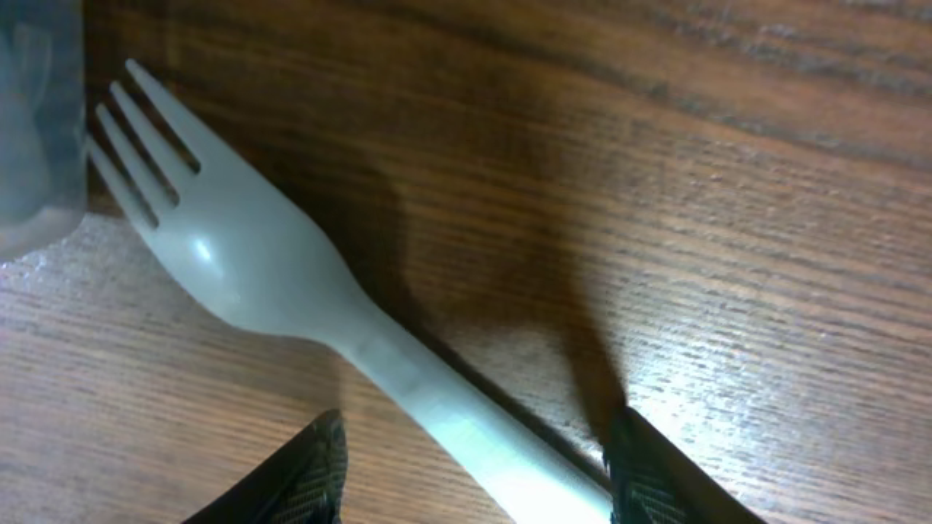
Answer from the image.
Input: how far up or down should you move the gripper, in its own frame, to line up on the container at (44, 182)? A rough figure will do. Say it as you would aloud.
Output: Up by fifty-one millimetres.
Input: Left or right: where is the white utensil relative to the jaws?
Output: Left.
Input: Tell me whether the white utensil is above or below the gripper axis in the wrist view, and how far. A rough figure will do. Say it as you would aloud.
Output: Up by forty millimetres.
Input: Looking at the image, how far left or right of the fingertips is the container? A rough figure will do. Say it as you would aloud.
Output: Left by sixty-eight millimetres.
